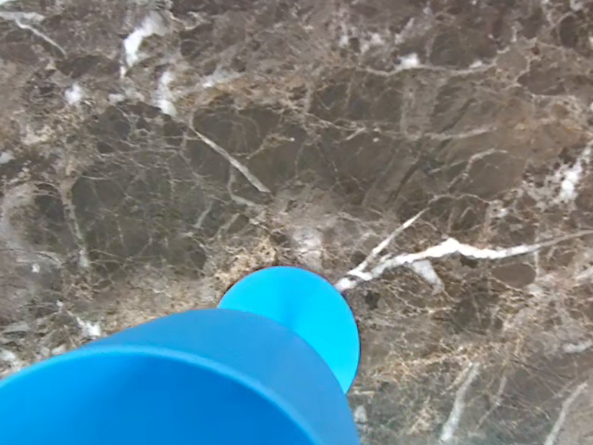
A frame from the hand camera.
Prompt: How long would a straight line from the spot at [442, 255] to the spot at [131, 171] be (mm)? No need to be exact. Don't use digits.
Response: One hundred fifty-seven millimetres

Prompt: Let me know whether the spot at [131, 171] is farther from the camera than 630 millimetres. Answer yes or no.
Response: No

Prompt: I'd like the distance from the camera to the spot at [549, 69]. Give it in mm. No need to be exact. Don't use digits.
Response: Two hundred thirty-three millimetres

